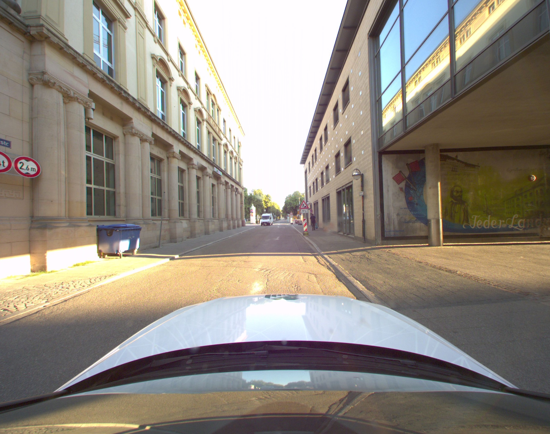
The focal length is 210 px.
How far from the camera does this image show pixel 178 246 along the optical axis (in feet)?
38.6

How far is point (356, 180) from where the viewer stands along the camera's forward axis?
11386 millimetres

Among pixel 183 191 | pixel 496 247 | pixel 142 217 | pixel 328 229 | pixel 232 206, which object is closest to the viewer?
pixel 496 247

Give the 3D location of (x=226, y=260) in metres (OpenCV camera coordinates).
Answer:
(-1.96, 1.66, 7.77)

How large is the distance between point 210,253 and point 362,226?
761cm

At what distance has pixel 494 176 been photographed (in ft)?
30.1

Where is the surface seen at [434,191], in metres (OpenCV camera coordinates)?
(6.41, -1.00, 8.48)

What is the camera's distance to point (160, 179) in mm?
13357

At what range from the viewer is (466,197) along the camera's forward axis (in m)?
9.18

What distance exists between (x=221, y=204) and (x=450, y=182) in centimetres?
2087

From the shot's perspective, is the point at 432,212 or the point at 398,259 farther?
the point at 432,212

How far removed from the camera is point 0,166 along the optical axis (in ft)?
17.6

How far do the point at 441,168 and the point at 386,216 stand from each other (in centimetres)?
328

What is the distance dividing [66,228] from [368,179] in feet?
38.8

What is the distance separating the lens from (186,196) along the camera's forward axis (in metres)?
16.4

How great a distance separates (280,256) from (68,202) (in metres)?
7.60

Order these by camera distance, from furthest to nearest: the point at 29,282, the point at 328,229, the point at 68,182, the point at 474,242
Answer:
the point at 328,229, the point at 474,242, the point at 68,182, the point at 29,282

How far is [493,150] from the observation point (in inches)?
363

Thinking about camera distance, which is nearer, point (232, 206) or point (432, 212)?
point (432, 212)

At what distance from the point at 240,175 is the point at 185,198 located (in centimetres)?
2166

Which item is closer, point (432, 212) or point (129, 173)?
point (432, 212)

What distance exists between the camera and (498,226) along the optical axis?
9137 millimetres

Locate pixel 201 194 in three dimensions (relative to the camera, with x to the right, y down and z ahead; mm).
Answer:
(-7263, -1999, 19394)
